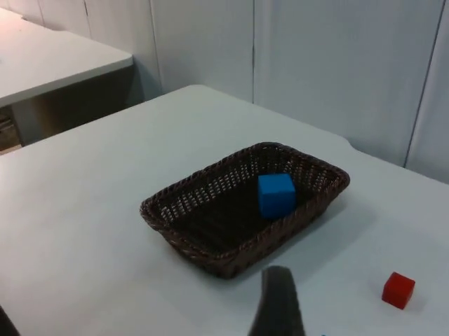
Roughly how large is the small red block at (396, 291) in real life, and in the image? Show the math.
Actual size: about 3.9 cm
Edge pixels: (391, 304), (404, 276)
Apparent size = sqrt((404 - 391)^2 + (304 - 276)^2) = 31 px
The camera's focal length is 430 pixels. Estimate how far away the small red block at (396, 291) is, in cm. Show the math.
Depth = focal length * actual size / apparent size = 430 * 3.9 / 31 = 54.1 cm
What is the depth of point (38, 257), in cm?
63.9
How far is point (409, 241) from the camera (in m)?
0.65
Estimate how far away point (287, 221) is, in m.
0.58
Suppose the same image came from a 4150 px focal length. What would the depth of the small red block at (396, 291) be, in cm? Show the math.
Depth = focal length * actual size / apparent size = 4150 * 3.9 / 31 = 522.1 cm
